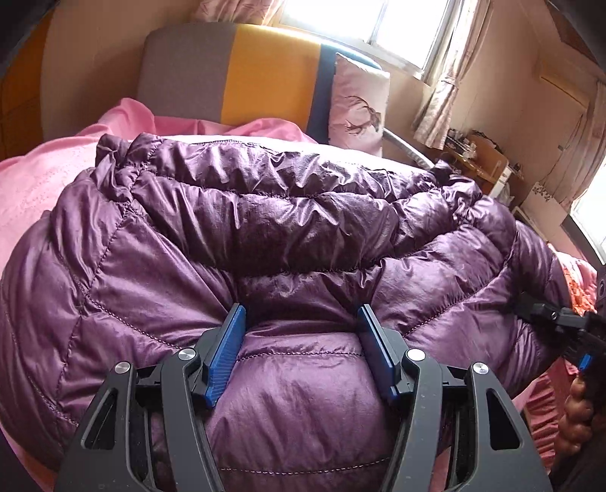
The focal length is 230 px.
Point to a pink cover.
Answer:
(34, 178)

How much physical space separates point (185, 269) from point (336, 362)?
92mm

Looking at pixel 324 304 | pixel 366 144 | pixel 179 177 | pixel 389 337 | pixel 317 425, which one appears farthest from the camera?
pixel 366 144

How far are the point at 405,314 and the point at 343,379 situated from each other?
2.16 inches

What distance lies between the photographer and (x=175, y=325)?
101 mm

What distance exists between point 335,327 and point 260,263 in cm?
5.6

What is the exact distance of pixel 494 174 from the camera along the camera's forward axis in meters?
1.497

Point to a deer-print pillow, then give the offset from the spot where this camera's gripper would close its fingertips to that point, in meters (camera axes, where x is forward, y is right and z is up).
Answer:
(360,106), offset (0.721, 0.248, 0.671)

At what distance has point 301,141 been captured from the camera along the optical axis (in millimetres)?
823

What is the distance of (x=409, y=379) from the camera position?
6.5 cm

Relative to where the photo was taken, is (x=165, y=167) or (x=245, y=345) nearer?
(x=245, y=345)

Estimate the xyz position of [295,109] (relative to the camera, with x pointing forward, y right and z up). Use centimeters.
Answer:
(88.1, -3.3, 62.6)

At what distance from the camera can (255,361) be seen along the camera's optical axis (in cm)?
9.6

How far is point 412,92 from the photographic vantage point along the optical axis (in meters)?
1.258

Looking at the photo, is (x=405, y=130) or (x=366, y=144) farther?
(x=405, y=130)

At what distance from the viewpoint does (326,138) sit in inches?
38.17

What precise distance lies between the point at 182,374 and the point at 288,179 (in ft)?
0.434

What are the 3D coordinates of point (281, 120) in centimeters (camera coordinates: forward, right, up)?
(83.7, -8.8, 53.6)

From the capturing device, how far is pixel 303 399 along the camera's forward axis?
0.250 ft
